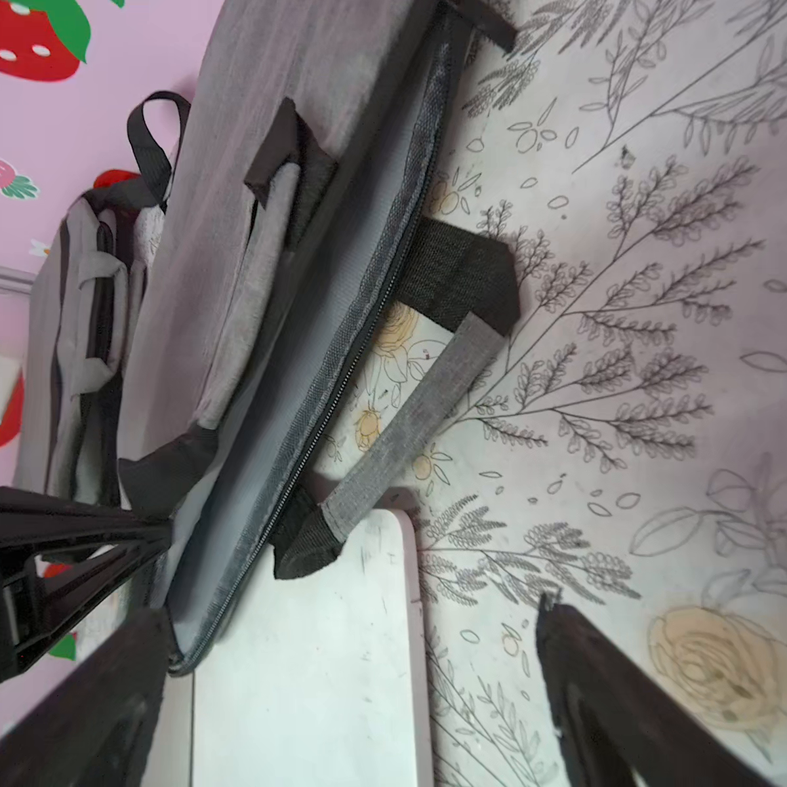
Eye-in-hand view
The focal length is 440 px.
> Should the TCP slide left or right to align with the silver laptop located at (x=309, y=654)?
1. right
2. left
2
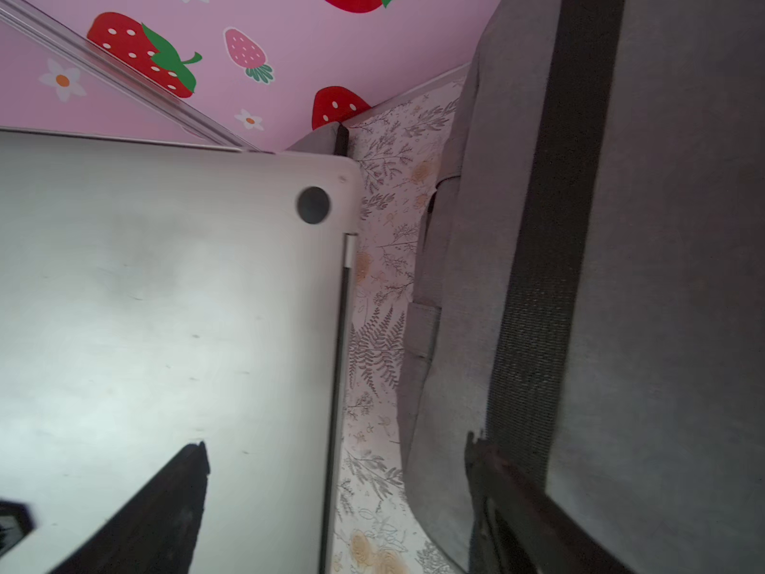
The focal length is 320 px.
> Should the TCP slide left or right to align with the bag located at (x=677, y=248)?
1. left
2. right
2
